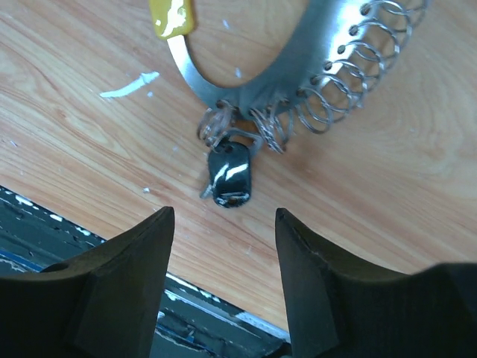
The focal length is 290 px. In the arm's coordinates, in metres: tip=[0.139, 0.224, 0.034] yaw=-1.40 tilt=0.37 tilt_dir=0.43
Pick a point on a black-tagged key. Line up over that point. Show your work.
Black-tagged key: at (229, 160)
Spot straight below the gripper: (228, 195)
Error right in the image: about 0.001 m
Error up in the image: about 0.022 m
Image right, in the arm's axes = (cos(yaw), sin(yaw)) = (cos(-1.40), sin(-1.40)) = (0.170, -0.985)
Image up, in the arm's axes = (-sin(yaw), cos(yaw)) = (0.985, 0.170)
Move = error right * image right + error up * image up = 0.001 * (0.170, -0.985) + 0.022 * (0.985, 0.170) = (0.022, 0.003) m
New position = tip + move = (0.139, 0.224) + (0.022, 0.003) = (0.161, 0.227) m
Length of the move = sqrt(0.022^2 + 0.003^2) = 0.022 m
Lined up before the move (within 0.02 m)? 0.022 >= 0.02, so no
